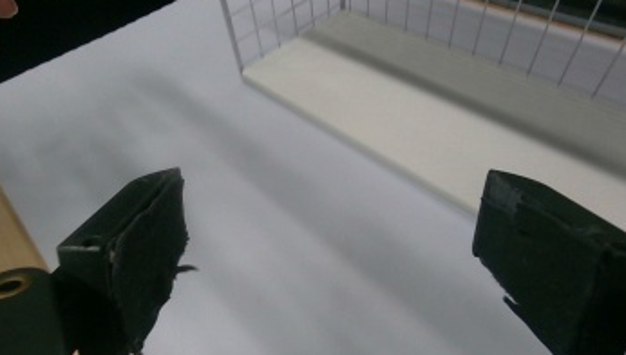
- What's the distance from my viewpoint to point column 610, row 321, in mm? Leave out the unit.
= 70
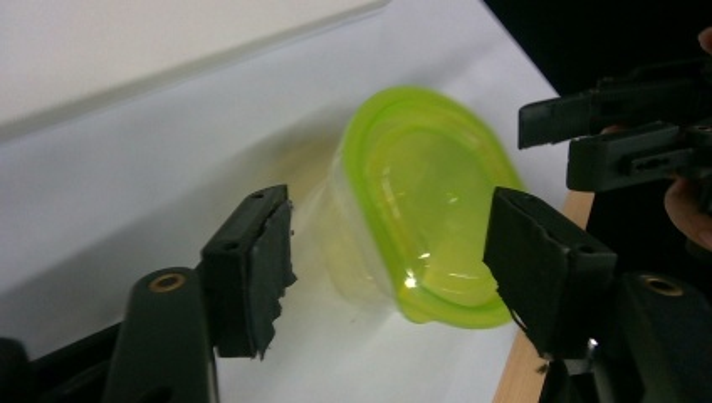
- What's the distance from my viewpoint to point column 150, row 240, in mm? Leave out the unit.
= 139
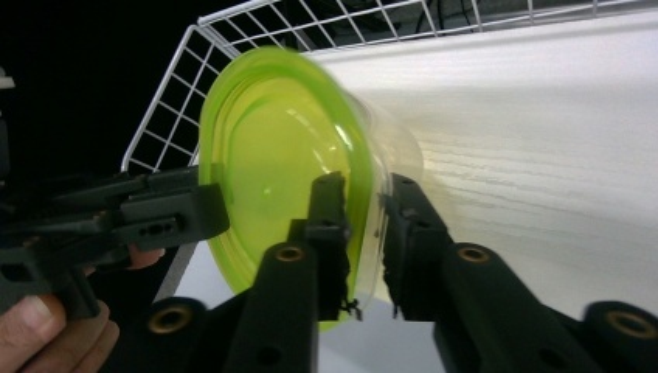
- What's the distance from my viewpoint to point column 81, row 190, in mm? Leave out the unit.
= 167
